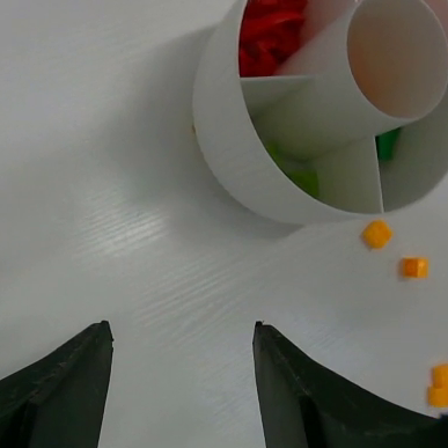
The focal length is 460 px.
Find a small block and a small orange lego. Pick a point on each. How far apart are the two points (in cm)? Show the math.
Small block: at (377, 232), depth ≈ 34.6 cm
Small orange lego: at (413, 266), depth ≈ 35.5 cm
Gap in the image plane ≈ 4.1 cm
Depth gap = 35.5 - 34.6 = 0.9 cm
Total distance = sqrt(gap in the image plane^2 + depth gap^2) = sqrt(4.1^2 + 0.9^2) = 4.2 cm
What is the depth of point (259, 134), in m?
0.291
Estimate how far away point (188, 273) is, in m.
0.303
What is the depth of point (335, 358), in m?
0.344
